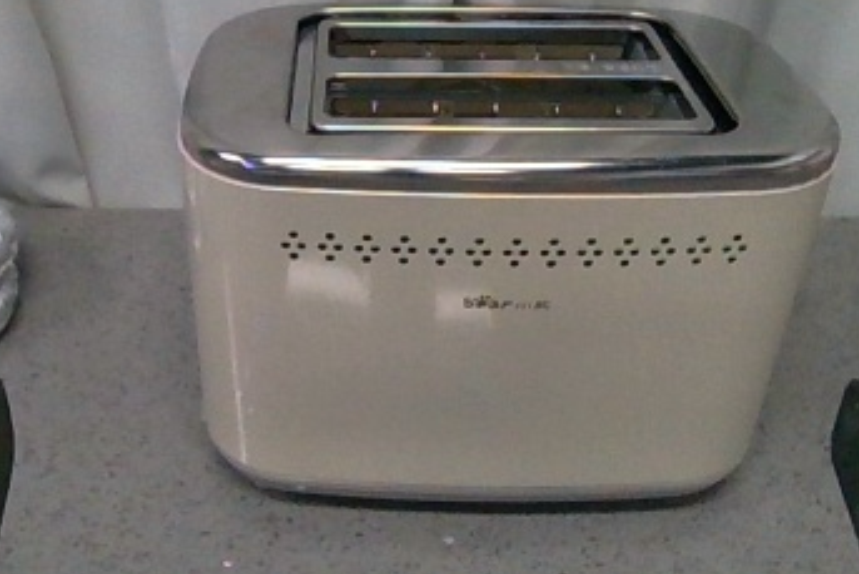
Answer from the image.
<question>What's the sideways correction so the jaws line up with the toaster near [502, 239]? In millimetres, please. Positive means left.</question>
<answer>-55</answer>
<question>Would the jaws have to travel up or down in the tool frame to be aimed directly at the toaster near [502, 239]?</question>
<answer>down</answer>
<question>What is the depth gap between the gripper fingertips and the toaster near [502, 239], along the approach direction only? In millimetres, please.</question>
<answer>219</answer>
